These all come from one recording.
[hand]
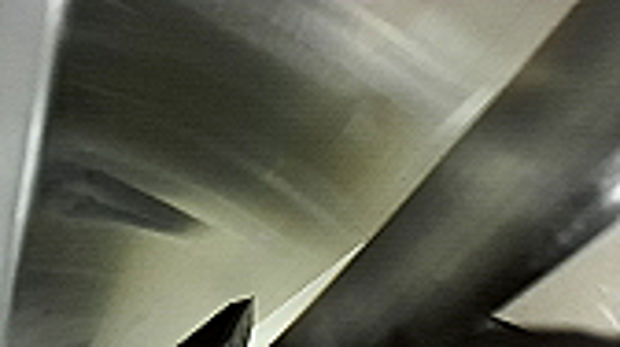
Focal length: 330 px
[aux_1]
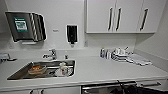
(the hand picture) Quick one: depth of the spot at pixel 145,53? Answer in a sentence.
The depth is 115 millimeters.
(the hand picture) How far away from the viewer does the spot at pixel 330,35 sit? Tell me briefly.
141 millimeters from the camera.
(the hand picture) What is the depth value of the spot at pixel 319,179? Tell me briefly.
About 234 millimeters.
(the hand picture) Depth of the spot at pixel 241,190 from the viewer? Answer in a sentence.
I'd say 204 millimeters.
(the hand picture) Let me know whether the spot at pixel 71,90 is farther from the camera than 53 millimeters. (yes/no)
Yes.
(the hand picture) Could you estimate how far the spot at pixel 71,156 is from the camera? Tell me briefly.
Looks like 132 millimeters.
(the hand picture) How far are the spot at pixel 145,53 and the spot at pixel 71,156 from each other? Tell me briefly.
Roughly 54 millimeters in a straight line.
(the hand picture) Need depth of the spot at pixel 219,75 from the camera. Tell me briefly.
Estimated at 136 millimeters.
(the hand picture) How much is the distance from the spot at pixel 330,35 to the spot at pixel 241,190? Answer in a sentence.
The distance is about 106 millimeters.
